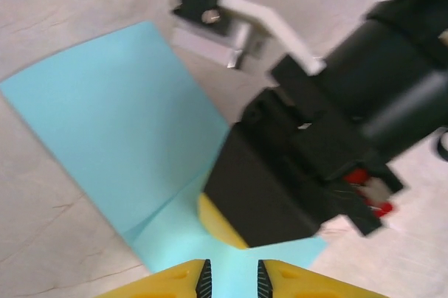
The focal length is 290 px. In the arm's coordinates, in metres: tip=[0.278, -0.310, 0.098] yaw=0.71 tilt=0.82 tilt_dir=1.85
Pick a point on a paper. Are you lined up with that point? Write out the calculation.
Paper: pixel (114, 104)
Where the gripper would land if it went straight down: (175, 262)
Error right in the picture: about -0.041 m
Error up in the picture: about 0.089 m
Picture right, in the arm's axes = (cos(yaw), sin(yaw)) = (cos(0.71), sin(0.71)) = (0.758, 0.652)
Picture up, in the arm's axes = (-sin(yaw), cos(yaw)) = (-0.652, 0.758)
Move = error right * picture right + error up * picture up = -0.041 * (0.758, 0.652) + 0.089 * (-0.652, 0.758) = (-0.089, 0.041) m
Goal = tip + move = (0.278, -0.310) + (-0.089, 0.041) = (0.189, -0.269) m
Distance to move = sqrt((-0.089)^2 + 0.041^2) = 0.098 m
Lined up (within 0.02 m)? 0.098 >= 0.02, so no
